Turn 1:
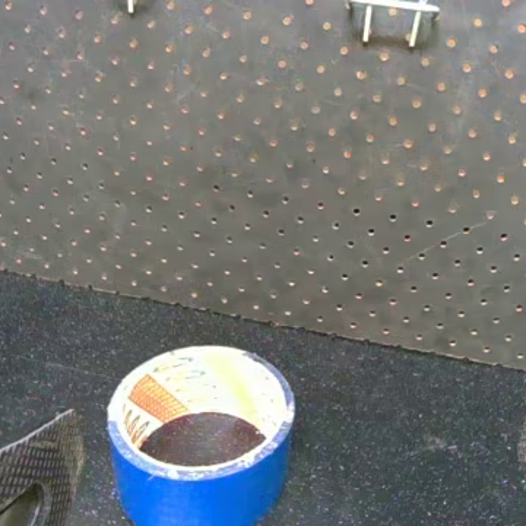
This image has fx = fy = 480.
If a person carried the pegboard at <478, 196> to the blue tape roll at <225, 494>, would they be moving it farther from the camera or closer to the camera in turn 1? closer
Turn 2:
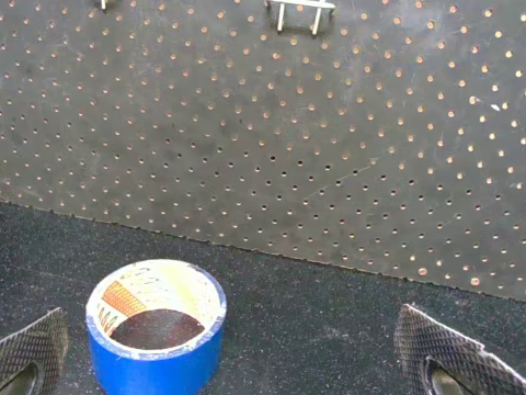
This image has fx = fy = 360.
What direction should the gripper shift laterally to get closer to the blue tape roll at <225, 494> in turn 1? left
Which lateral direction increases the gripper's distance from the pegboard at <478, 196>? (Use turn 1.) left
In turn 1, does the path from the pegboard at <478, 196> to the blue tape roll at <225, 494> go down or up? down
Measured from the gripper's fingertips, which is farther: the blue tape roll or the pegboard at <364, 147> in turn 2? the pegboard
